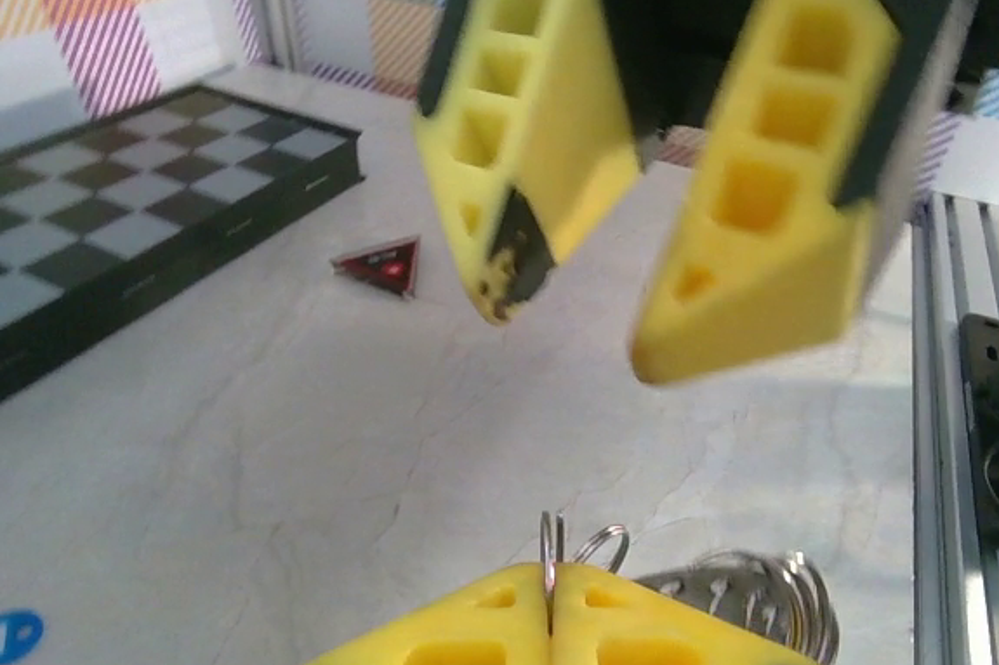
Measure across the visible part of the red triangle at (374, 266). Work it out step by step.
True size ~ 5.5 cm
Edge pixels: (334, 266), (416, 266)
Apparent size = 416 - 334 = 82 px
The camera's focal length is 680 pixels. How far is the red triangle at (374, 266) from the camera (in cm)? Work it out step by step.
Depth = focal length * true size / apparent size = 680 * 5.5 / 82 = 45.6 cm
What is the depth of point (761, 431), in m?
0.384
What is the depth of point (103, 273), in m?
0.382
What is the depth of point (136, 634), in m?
0.270
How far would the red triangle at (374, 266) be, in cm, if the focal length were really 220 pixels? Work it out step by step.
Depth = focal length * true size / apparent size = 220 * 5.5 / 82 = 14.8 cm
